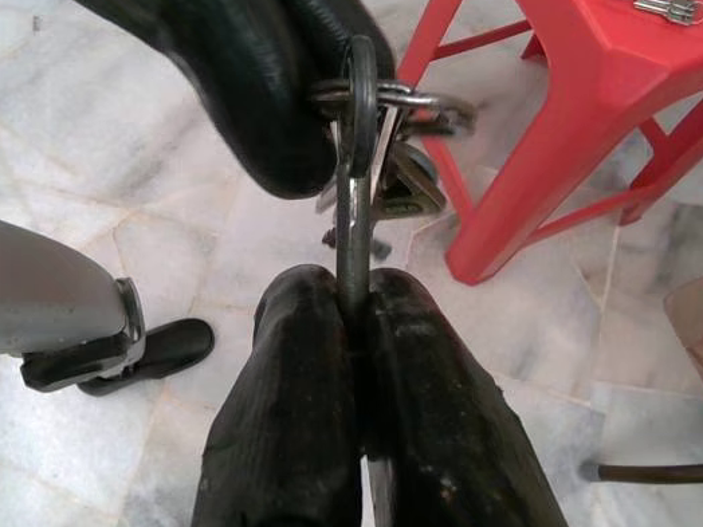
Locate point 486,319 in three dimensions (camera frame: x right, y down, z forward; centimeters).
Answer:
(20.8, 8.7, 84.0)

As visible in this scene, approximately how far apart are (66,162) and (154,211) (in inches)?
6.92

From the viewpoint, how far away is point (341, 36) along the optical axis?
82 mm

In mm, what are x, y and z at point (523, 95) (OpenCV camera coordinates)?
(304, -297, 960)

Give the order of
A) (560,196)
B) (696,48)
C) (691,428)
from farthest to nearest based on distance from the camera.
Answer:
(691,428) → (560,196) → (696,48)

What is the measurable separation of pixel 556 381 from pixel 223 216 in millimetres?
573

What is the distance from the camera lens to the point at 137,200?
85.6 centimetres

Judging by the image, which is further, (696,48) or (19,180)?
(19,180)

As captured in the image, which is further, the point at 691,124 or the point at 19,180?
the point at 19,180

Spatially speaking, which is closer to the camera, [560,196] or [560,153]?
[560,153]

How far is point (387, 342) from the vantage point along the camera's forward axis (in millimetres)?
73

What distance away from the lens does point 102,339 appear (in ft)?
1.394

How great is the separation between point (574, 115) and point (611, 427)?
20.11 inches

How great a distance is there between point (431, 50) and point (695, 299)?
436mm

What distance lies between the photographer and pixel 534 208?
658mm

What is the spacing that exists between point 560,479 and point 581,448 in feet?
0.184

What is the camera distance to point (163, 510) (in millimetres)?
710

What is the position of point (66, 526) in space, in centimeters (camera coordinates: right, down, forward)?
(-38.0, 35.0, 69.8)

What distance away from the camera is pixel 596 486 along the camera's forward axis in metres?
0.778

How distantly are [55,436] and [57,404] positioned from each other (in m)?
0.044

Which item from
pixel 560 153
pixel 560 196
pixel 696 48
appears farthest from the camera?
pixel 560 196

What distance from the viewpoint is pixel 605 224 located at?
0.908 meters

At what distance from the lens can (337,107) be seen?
0.078 metres
